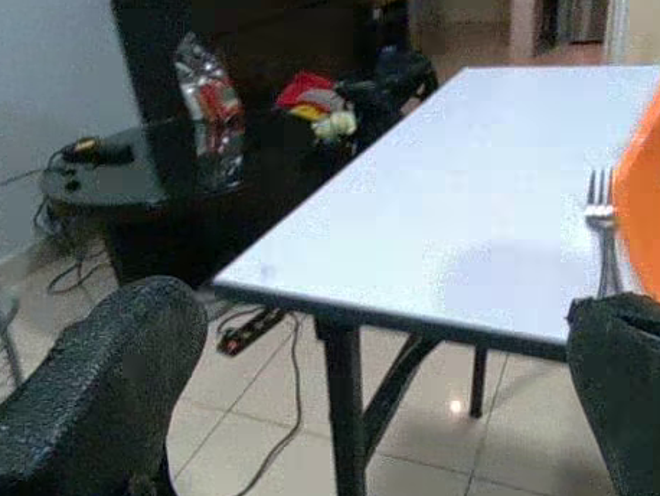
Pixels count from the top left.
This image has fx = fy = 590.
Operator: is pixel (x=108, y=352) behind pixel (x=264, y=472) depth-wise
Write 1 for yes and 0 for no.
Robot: 0
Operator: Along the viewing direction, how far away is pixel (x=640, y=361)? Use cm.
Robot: 7.8
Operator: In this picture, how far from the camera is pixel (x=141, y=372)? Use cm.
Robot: 7.6
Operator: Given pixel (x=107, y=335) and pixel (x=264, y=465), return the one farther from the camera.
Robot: pixel (x=264, y=465)
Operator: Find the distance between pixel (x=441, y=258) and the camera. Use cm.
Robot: 44.4
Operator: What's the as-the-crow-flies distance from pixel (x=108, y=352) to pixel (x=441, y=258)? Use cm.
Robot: 38.9
